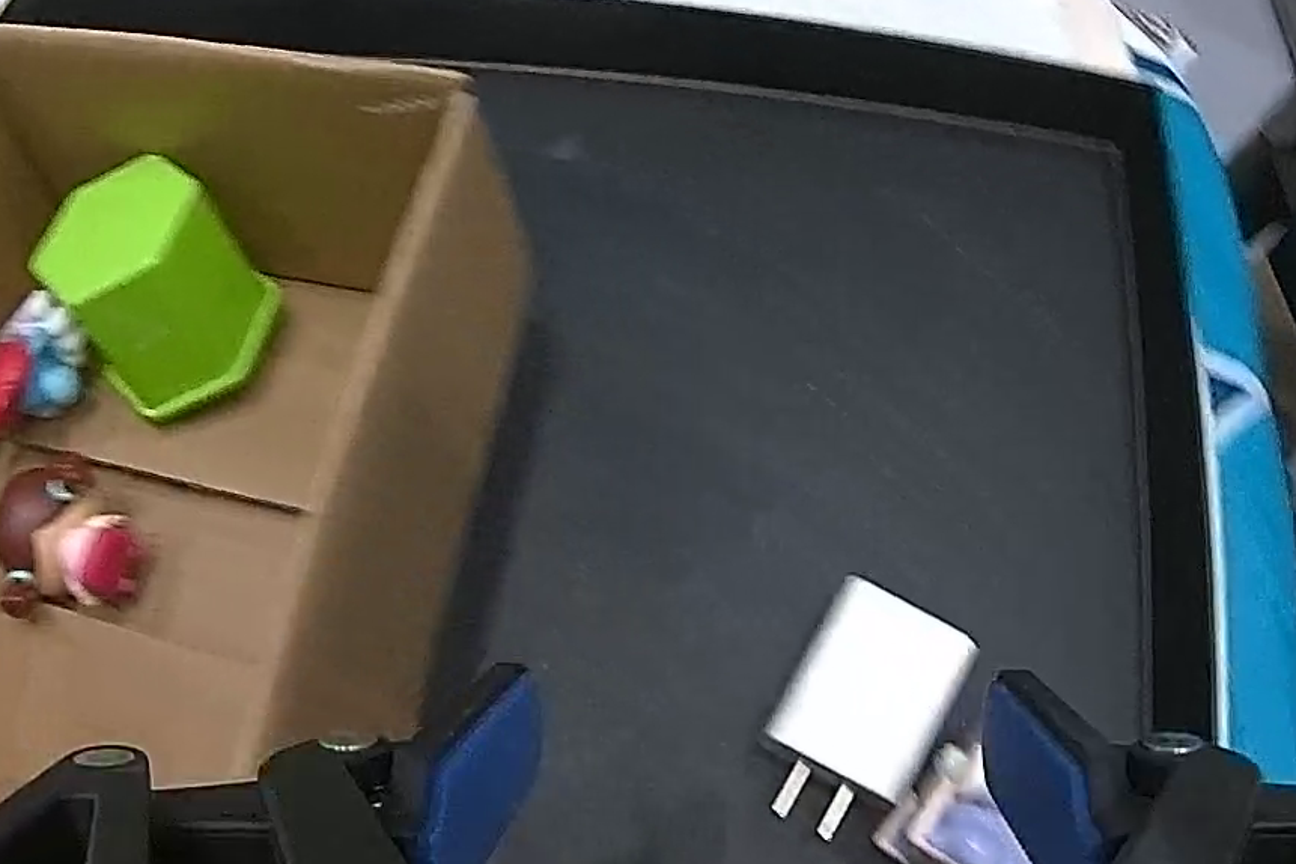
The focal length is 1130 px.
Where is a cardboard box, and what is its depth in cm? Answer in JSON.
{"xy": [413, 390], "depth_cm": 22.5}
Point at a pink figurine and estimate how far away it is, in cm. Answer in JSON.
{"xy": [74, 557], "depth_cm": 25.1}
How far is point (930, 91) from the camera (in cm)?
36.5
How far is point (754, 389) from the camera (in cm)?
32.6
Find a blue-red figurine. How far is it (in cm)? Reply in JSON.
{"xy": [26, 362], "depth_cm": 26.1}
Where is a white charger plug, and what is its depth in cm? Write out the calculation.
Location: (869, 691)
Edge pixels: (792, 683), (927, 752)
Size in pixels = sqrt((927 - 792)^2 + (752 - 683)^2) = 152 px
Physical size ≈ 3.8 cm
Distance = focal length * physical size / size in pixels = 1130 * 3.8 / 152 = 28.2 cm
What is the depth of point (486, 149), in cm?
24.7
